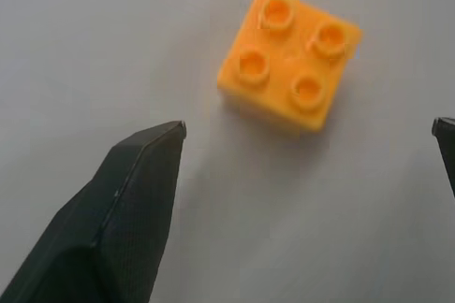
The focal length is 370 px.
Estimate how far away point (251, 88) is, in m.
0.10
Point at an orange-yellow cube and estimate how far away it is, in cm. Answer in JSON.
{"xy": [283, 66], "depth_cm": 10.6}
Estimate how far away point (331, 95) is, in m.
0.11
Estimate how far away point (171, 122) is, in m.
0.10
